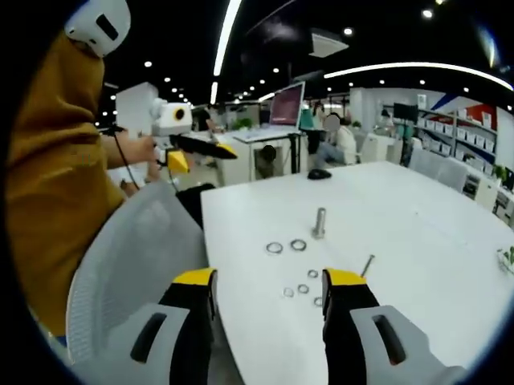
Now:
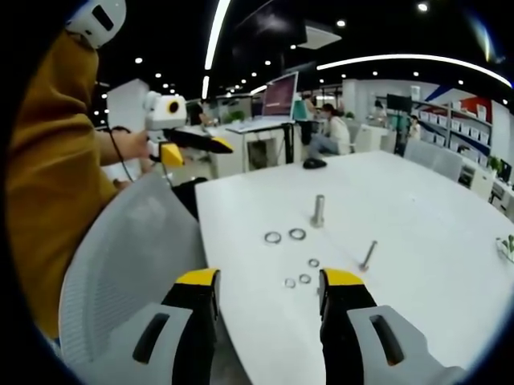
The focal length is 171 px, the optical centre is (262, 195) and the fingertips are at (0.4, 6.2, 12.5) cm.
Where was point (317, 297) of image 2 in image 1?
[314, 305]
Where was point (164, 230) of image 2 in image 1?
[168, 235]
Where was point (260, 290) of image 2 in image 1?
[260, 298]
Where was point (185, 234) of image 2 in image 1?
[189, 241]
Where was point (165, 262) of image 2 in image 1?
[167, 267]
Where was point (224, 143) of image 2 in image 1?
[230, 151]
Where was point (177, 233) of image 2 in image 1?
[181, 240]
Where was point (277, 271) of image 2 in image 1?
[277, 280]
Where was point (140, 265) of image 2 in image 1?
[145, 272]
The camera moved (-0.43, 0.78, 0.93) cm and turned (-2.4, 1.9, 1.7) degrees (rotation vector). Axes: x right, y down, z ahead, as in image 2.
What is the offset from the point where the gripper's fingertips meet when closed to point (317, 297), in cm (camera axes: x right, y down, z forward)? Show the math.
Same point in image 1: (314, 305)
Lens distortion: too large to triangulate
Estimated depth: about 20.1 cm
Right of the camera: about 7.7 cm
Down from the camera: about 14.3 cm
From the fingertips = (right, down, depth) - fingertips = (7.7, 14.3, 20.1) - (0.4, 6.2, 12.5) = (7.3, 8.1, 7.6) cm
Between the fingers? no
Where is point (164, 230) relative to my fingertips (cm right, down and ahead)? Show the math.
Same point in image 1: (168, 235)
Lens distortion: too large to triangulate
Estimated depth: about 24.9 cm
Right of the camera: about -16.6 cm
Down from the camera: about 5.9 cm
From the fingertips = (right, down, depth) - fingertips = (-16.6, 5.9, 24.9) - (0.4, 6.2, 12.5) = (-17.0, -0.3, 12.4) cm
Between the fingers? no
